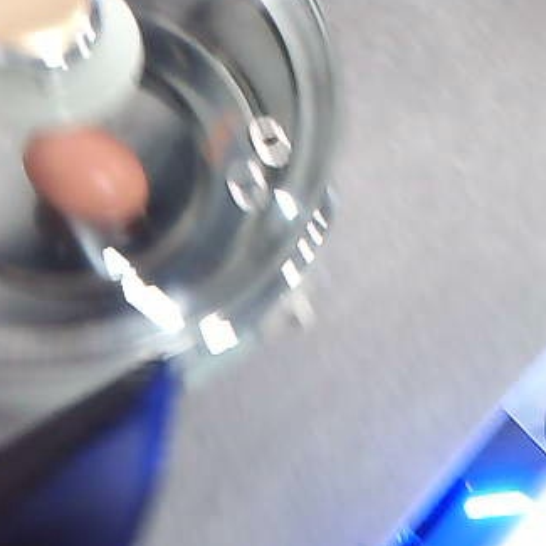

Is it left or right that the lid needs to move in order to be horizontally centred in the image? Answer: right
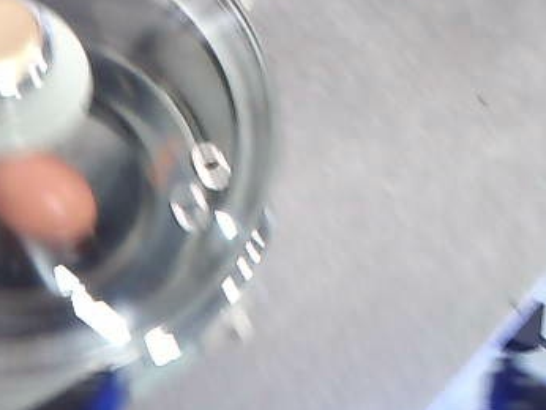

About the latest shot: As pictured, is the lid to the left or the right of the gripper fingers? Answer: left
